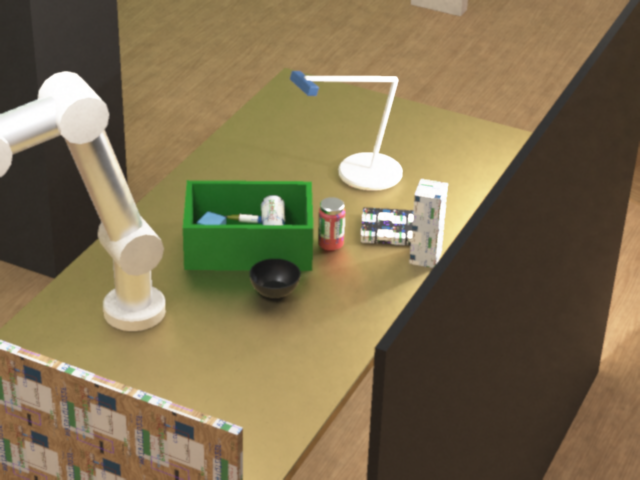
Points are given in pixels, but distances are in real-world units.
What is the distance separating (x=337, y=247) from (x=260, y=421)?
62.7 cm

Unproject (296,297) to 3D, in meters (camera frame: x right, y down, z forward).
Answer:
(-0.054, 0.131, 3.352)

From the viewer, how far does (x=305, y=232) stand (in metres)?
3.37

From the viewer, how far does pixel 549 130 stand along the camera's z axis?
2887mm

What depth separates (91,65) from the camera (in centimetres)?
445.0

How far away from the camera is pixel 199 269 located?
3.43 metres

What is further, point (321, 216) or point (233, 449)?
point (321, 216)

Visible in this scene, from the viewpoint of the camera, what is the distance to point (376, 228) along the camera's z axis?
3.55 m

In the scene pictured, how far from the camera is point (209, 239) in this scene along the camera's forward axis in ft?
11.08

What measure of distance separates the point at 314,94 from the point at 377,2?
2887mm

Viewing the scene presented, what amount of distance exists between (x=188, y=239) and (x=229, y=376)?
403mm

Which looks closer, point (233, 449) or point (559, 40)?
point (233, 449)

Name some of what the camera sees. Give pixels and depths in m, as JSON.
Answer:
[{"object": "jar", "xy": [331, 224], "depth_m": 3.455}, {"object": "book", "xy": [387, 226], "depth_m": 3.559}]

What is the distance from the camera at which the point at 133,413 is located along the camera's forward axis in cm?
265.0

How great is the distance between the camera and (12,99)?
4289 millimetres

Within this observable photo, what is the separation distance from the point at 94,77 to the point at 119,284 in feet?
4.70

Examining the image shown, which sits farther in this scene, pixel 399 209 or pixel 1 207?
pixel 1 207

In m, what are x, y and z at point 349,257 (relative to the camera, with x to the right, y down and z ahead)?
(0.070, 0.042, 3.485)
